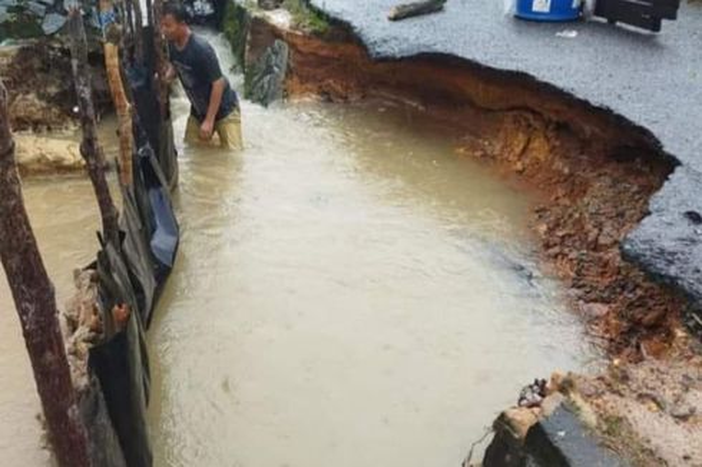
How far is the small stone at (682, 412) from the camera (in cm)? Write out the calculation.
Opposite edges: (670, 415), (696, 409)
True size ≈ 11.9 cm
Size in pixels = √((696 − 670)² + (415 − 409)²) = 27 px
Focal length ≈ 740 px
Distance from the camera = focal length × true size / size in pixels = 740 × 11.9 / 27 = 326.1 cm
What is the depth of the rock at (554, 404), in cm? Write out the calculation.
Opposite edges: (541, 415), (562, 394)
True size ≈ 13.3 cm
Size in pixels = √((562 − 541)² + (415 − 394)²) = 30 px
Distance from the camera = focal length × true size / size in pixels = 740 × 13.3 / 30 = 328.1 cm
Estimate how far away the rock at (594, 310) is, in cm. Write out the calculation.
Opposite edges: (579, 309), (609, 309)
True size ≈ 20.9 cm
Size in pixels = 609 − 579 = 30 px
Distance from the camera = focal length × true size / size in pixels = 740 × 20.9 / 30 = 515.5 cm
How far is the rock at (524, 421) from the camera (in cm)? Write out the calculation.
Opposite edges: (503, 413), (540, 413)
True size ≈ 17.2 cm
Size in pixels = 540 − 503 = 37 px
Distance from the camera = focal length × true size / size in pixels = 740 × 17.2 / 37 = 344.0 cm
